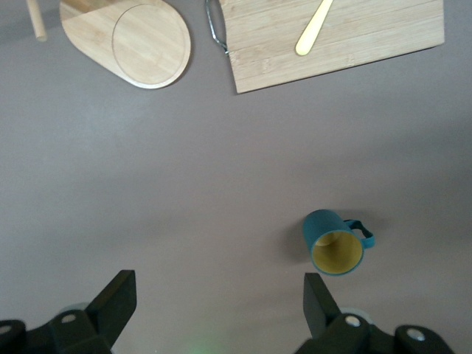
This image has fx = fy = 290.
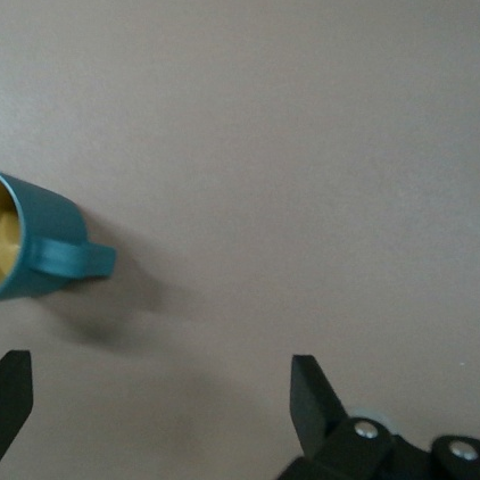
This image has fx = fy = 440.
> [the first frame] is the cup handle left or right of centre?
Right.
